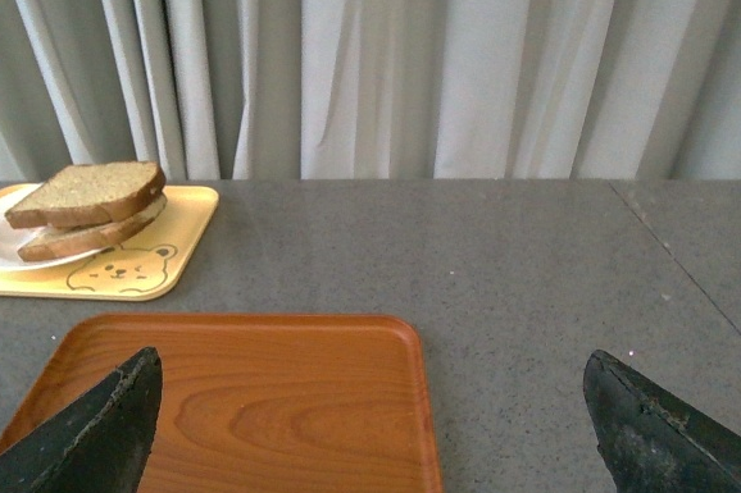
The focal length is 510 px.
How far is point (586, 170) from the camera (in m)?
0.69
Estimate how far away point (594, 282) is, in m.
0.51
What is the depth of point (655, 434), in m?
0.08
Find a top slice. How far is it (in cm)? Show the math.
Location: (87, 195)
Opposite edges: (22, 200), (160, 190)
Span in pixels = √((160 − 22)² + (200 − 190)²) = 138 px
Actual span ≈ 14.5 cm
Depth = focal length × actual span ÷ span in pixels = 510 × 14.5 ÷ 138 = 53.6 cm
